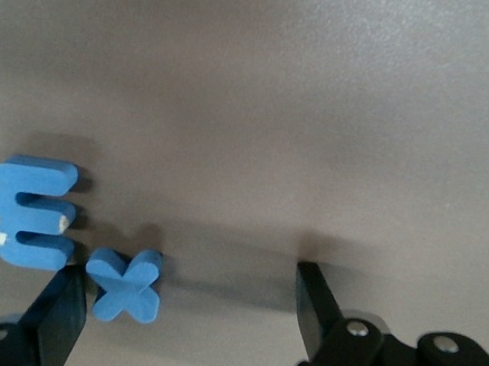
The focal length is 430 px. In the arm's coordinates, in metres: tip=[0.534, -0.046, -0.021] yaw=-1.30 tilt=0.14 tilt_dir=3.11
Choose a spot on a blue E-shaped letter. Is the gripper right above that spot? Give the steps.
Blue E-shaped letter: at (34, 211)
Spot straight below the gripper: (189, 278)
Gap right in the picture ≈ -0.047 m
Gap up in the picture ≈ 0.038 m
Picture right, in the arm's axes = (cos(yaw), sin(yaw)) = (cos(-1.30), sin(-1.30)) = (0.267, -0.964)
Picture up, in the arm's axes = (-sin(yaw), cos(yaw)) = (0.964, 0.267)
Move = gap right · picture right + gap up · picture up = -0.047 · (0.267, -0.964) + 0.038 · (0.964, 0.267) = (0.024, 0.055) m
New position = tip + move = (0.534, -0.046) + (0.024, 0.055) = (0.558, 0.009) m
Distance to move = √(0.024² + 0.055²) = 0.060 m
Lined up (within 0.02 m)? 0.060 ≥ 0.02, so no
